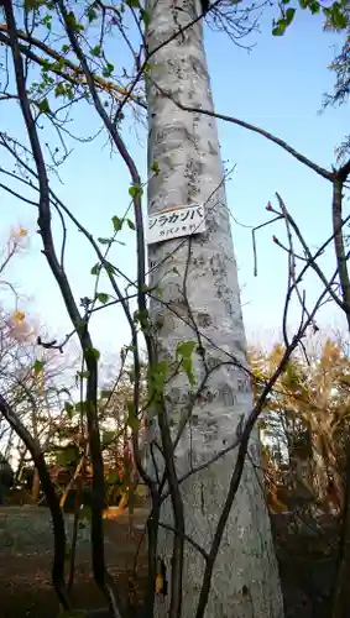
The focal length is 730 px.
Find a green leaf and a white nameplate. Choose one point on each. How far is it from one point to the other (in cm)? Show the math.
Green leaf: at (187, 359), depth ≈ 144.3 cm
White nameplate: at (176, 223), depth ≈ 221.8 cm
Gap in the image plane ≈ 36.0 cm
Depth gap = 221.8 - 144.3 = 77.5 cm
Total distance = √(gap in the image plane² + depth gap²) = √(36.0² + 77.5²) = 85.5 cm
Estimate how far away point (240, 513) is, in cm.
189.6
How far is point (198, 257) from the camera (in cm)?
221.3
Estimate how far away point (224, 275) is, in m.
2.217
